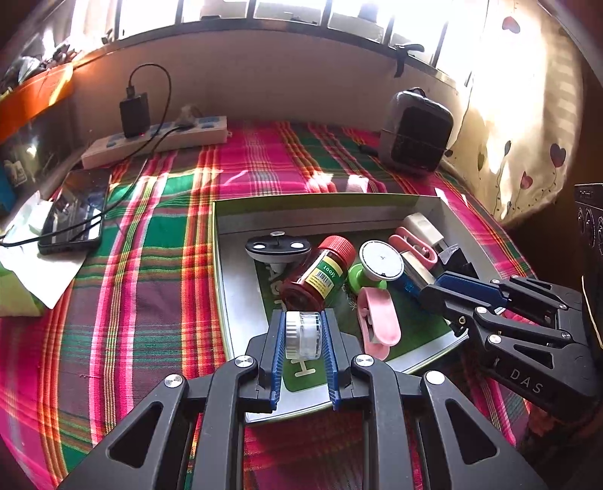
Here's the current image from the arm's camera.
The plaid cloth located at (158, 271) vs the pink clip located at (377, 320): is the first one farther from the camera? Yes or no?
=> Yes.
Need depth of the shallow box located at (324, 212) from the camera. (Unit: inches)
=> Around 7.8 in.
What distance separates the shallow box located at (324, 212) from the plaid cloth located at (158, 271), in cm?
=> Around 14.5 cm.
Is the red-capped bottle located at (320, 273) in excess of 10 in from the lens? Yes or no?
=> No.
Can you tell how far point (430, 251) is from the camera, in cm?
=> Around 19.1 cm.
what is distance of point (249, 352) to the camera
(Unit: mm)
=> Around 87 mm.
